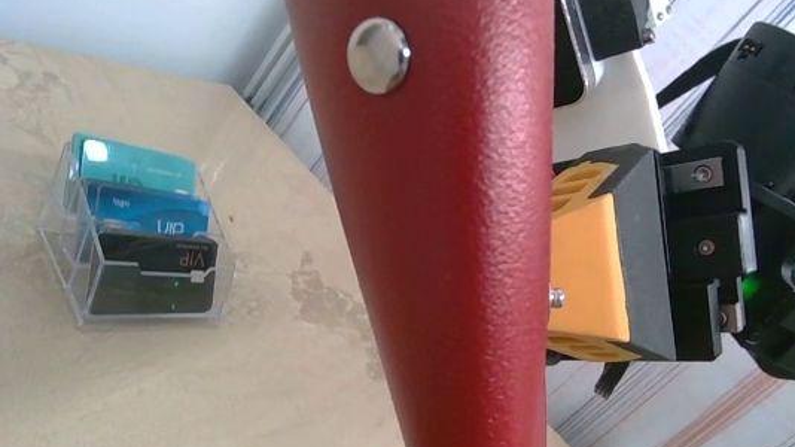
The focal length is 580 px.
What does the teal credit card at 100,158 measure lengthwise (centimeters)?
8.7 centimeters

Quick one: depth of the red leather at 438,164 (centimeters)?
5.3 centimeters

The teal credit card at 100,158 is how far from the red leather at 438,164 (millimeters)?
447 millimeters

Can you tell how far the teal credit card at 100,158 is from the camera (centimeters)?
40.9 centimeters

